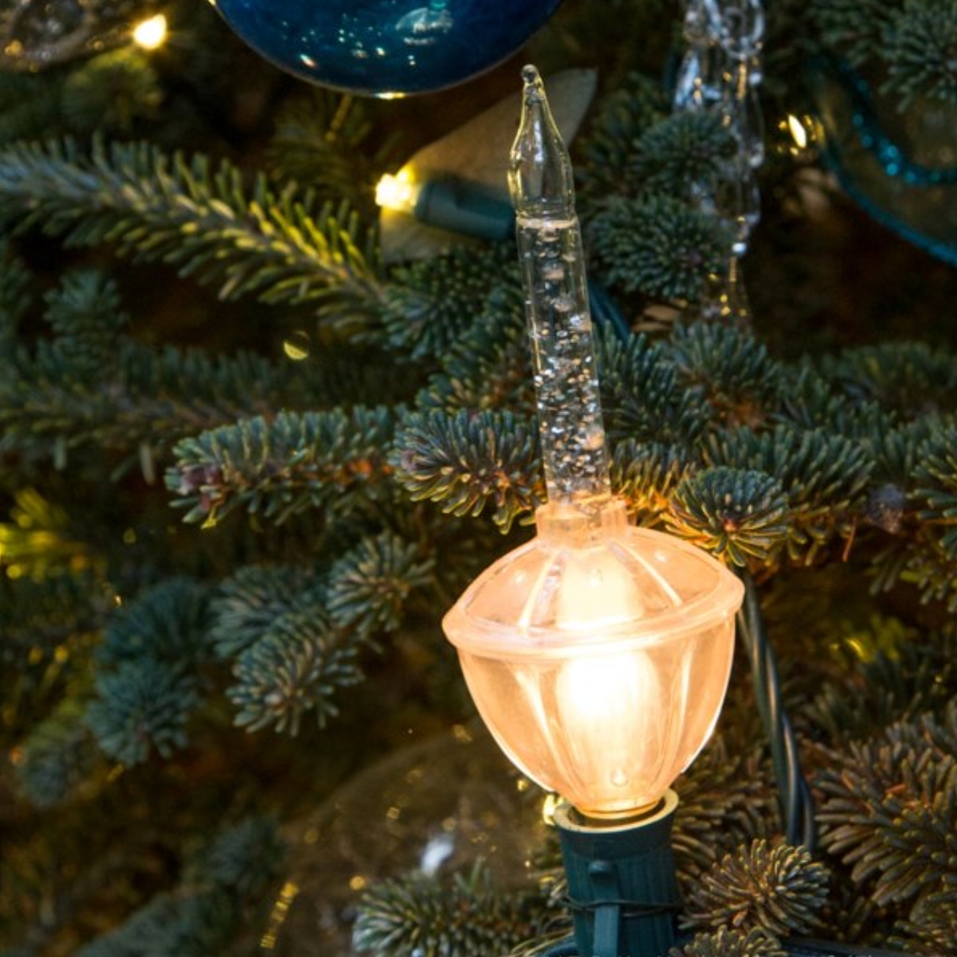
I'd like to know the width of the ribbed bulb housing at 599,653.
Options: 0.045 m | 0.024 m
0.045 m

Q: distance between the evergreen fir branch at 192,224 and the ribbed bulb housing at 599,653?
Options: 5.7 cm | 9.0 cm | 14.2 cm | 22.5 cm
14.2 cm

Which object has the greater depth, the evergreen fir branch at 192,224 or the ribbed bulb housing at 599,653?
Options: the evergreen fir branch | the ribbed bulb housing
the evergreen fir branch

